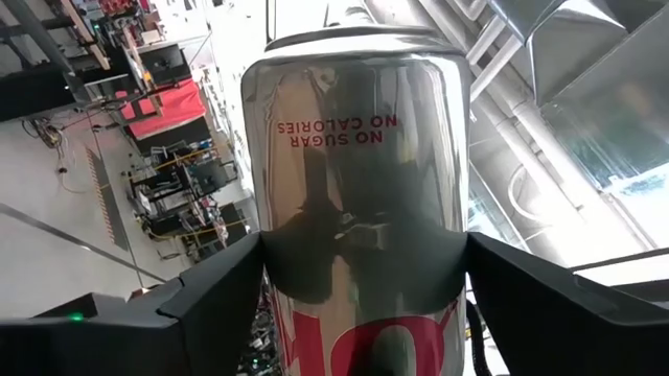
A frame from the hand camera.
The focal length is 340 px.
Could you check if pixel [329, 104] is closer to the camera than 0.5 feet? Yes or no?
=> Yes
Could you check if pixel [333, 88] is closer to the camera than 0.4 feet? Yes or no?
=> Yes
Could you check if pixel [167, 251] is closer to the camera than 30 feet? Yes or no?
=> Yes
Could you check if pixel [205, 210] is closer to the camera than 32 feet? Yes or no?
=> Yes
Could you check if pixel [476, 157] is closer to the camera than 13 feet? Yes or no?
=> Yes
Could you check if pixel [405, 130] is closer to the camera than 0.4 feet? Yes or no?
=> Yes
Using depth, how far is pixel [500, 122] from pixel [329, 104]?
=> 7.6 feet
